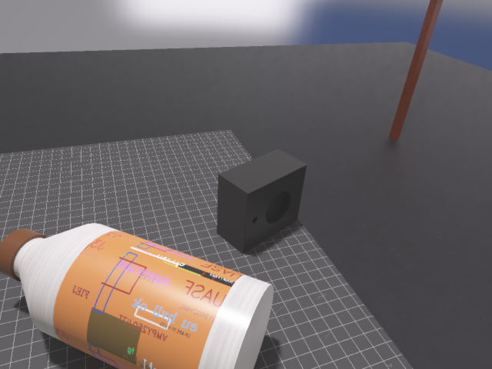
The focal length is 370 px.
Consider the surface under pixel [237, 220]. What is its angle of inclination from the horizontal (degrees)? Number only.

90

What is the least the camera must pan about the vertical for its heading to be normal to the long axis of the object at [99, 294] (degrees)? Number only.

22

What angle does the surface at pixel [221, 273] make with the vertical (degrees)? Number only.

63

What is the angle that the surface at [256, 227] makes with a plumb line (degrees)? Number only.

0

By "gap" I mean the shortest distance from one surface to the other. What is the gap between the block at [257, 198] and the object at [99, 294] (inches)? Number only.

2.3

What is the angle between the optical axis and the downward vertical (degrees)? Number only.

57

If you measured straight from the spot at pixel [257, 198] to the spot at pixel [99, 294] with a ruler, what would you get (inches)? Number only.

5.0

